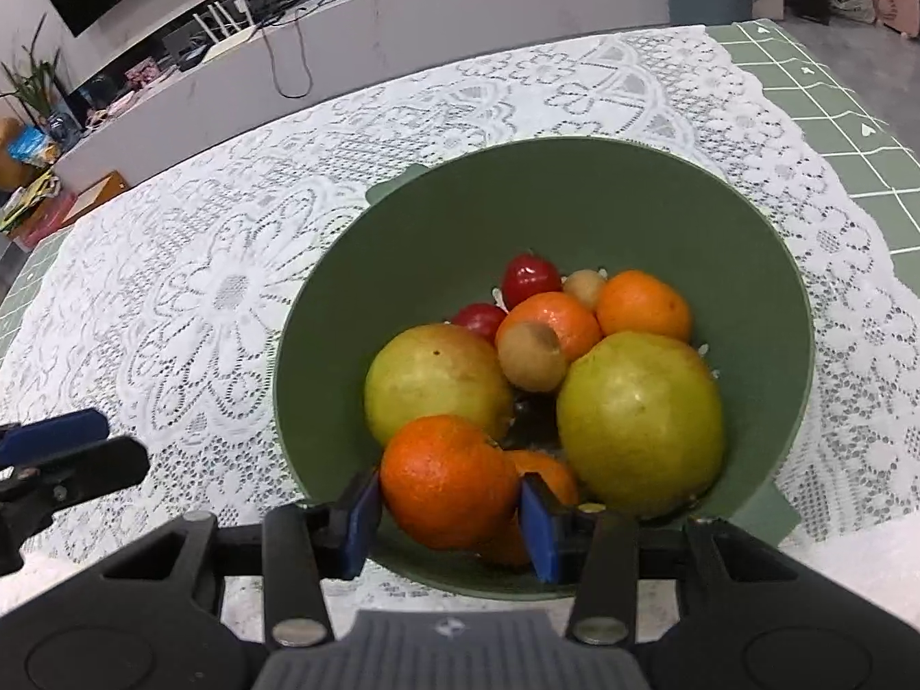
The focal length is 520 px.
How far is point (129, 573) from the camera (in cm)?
6.6
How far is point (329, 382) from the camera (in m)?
0.215
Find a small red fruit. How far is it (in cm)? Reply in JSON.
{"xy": [529, 276], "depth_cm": 24.6}
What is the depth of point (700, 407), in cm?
16.4
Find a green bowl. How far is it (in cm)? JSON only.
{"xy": [430, 252], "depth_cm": 25.4}
